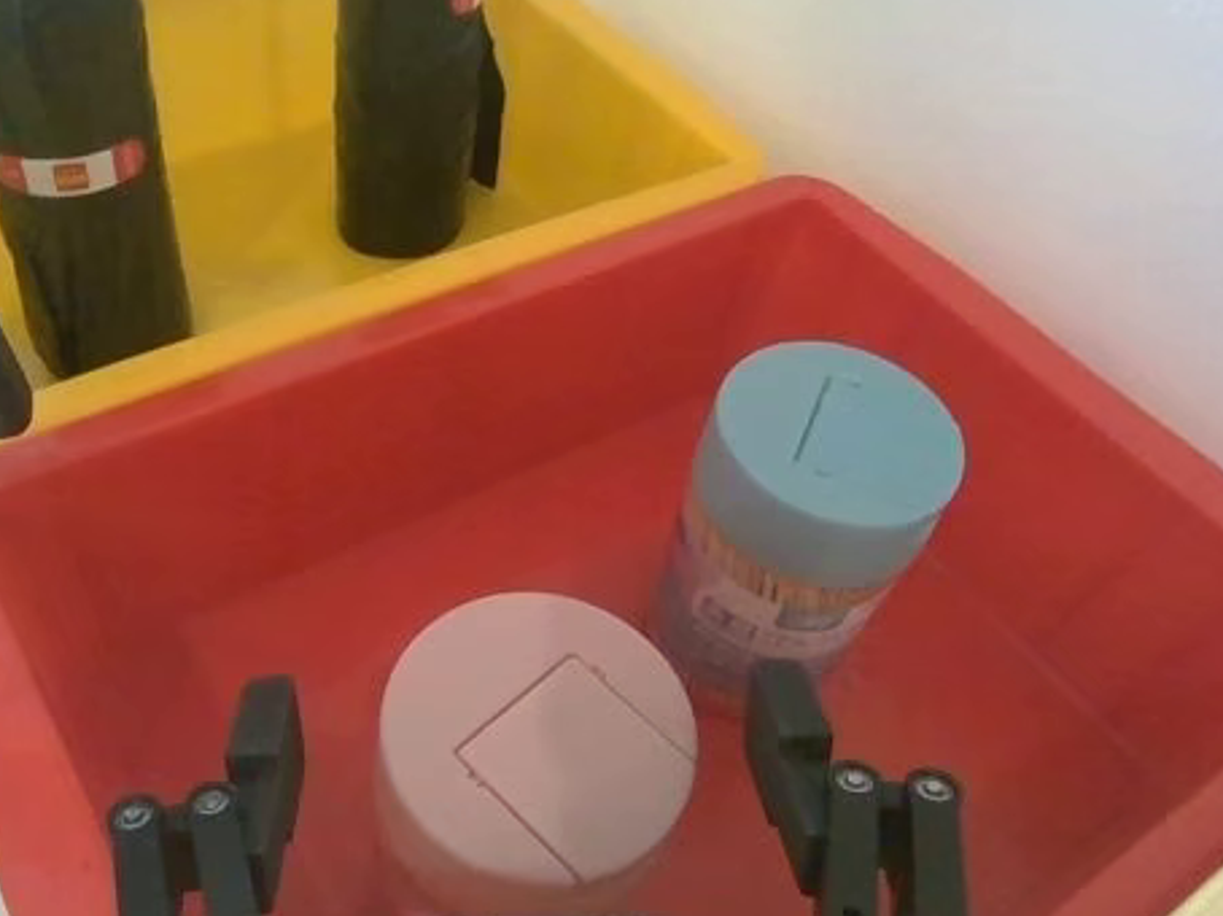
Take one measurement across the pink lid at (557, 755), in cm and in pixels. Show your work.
Physical span ≈ 4.7 cm
Endpoints: (381, 755), (693, 755)
Span in the image = 693 - 381 = 312 px
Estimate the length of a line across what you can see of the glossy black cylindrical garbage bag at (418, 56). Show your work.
Physical span ≈ 4.6 cm
Endpoints: (338, 56), (494, 56)
Span in the image = 494 - 338 = 156 px
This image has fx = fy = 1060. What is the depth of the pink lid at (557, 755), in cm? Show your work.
Depth = focal length * physical span / span in the image = 1060 * 4.7 / 312 = 16.0 cm
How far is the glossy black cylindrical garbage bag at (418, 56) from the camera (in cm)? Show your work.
Depth = focal length * physical span / span in the image = 1060 * 4.6 / 156 = 31.3 cm
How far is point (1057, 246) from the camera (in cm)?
26.9
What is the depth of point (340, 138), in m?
0.324
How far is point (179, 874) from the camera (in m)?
0.140
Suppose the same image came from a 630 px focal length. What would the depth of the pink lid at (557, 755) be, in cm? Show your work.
Depth = focal length * physical span / span in the image = 630 * 4.7 / 312 = 9.5 cm
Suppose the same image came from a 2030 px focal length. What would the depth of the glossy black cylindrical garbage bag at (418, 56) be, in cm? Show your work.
Depth = focal length * physical span / span in the image = 2030 * 4.6 / 156 = 59.9 cm
